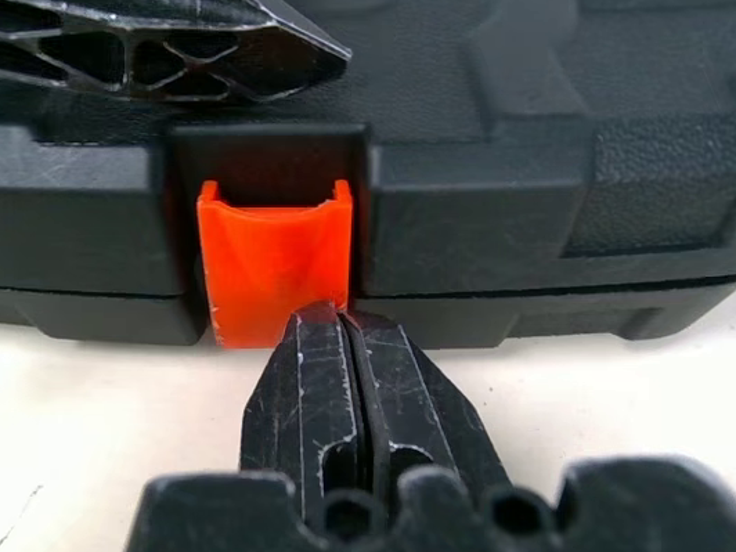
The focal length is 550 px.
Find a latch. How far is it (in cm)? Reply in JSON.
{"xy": [276, 256], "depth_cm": 9.9}
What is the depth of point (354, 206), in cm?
9.9
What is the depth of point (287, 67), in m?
0.10
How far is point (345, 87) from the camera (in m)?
0.10
